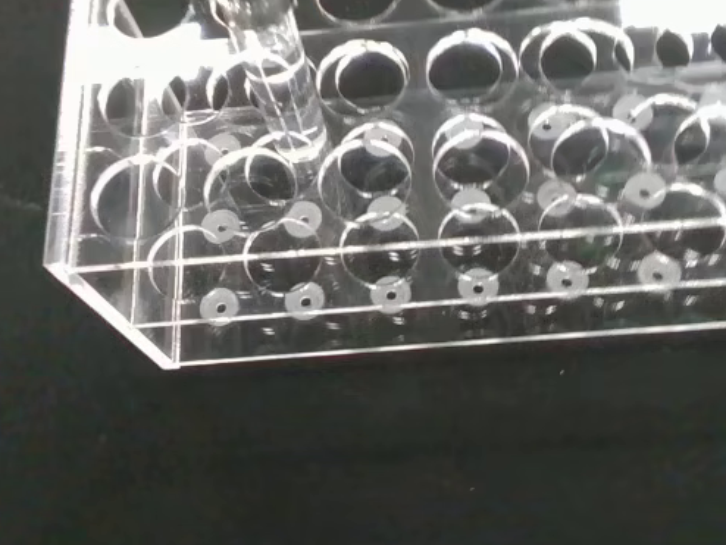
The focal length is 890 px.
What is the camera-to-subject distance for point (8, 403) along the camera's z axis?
0.822 ft

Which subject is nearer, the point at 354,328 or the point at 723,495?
the point at 723,495

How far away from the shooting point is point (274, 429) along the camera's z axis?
24.0cm

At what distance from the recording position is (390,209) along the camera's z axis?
225 millimetres

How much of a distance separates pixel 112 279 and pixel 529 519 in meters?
0.117

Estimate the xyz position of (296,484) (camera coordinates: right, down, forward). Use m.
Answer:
(-0.017, 0.055, 0.234)

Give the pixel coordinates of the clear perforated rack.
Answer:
(487, 297)

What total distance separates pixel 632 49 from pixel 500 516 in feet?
0.382

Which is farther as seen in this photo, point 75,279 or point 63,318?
point 63,318

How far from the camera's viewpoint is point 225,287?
0.252m

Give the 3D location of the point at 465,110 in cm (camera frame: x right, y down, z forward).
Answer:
(2.4, -3.8, 21.2)

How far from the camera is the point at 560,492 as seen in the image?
0.226 meters

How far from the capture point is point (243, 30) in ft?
0.659

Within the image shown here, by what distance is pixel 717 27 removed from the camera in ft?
0.647

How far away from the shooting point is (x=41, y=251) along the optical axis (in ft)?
0.877

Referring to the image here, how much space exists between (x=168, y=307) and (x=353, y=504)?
70mm

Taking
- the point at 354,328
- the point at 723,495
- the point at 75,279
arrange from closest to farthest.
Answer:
the point at 75,279
the point at 723,495
the point at 354,328

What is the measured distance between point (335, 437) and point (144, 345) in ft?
0.180
